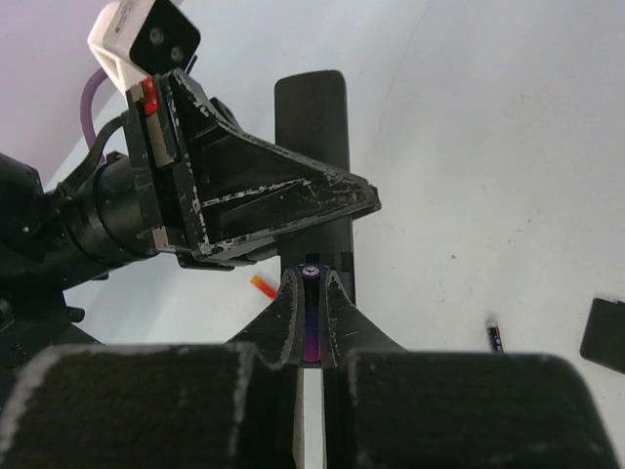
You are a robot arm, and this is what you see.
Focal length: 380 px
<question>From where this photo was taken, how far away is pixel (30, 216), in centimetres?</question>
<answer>Around 20.2 centimetres.</answer>
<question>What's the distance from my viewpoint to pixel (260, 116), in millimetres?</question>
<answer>Around 517 millimetres.</answer>
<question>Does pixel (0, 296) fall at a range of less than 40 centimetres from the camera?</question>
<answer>Yes.</answer>
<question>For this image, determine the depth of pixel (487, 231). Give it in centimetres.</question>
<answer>Around 38.7 centimetres.</answer>
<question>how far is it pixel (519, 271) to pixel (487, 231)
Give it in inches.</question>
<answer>Around 1.9 inches.</answer>
